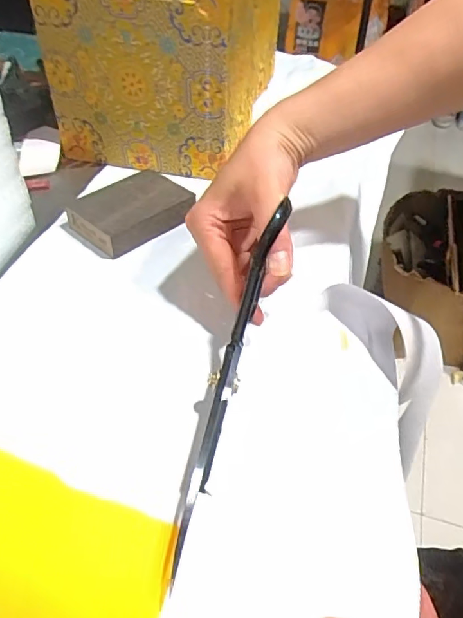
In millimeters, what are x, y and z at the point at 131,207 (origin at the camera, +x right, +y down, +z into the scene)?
(-90, -91, 438)

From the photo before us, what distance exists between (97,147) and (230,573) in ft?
1.442

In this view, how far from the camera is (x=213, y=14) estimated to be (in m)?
0.415

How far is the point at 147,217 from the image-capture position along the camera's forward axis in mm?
430

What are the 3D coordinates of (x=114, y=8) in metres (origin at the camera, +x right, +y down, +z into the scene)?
(-0.103, -0.266, 0.432)

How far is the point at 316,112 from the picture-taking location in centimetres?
35.0

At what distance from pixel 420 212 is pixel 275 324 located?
1.146 metres

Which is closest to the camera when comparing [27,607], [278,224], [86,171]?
[27,607]

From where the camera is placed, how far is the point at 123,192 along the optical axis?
1.484 feet

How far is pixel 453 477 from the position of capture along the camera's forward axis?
1071mm

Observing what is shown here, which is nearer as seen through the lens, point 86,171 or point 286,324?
point 286,324

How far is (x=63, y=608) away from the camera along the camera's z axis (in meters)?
0.236

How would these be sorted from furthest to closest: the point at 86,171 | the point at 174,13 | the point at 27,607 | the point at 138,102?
the point at 86,171
the point at 138,102
the point at 174,13
the point at 27,607

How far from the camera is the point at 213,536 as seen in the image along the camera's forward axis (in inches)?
10.74

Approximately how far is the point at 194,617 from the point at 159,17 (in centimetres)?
44.7

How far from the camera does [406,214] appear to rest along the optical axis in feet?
4.492

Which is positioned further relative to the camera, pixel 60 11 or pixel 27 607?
pixel 60 11

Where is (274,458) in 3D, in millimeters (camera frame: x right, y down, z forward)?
(28, 96, 315)

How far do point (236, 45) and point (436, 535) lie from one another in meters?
0.962

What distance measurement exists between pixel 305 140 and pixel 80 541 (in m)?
0.294

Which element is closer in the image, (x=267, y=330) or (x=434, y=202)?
(x=267, y=330)

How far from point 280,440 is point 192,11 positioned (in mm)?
356

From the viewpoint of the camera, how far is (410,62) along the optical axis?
1.110ft
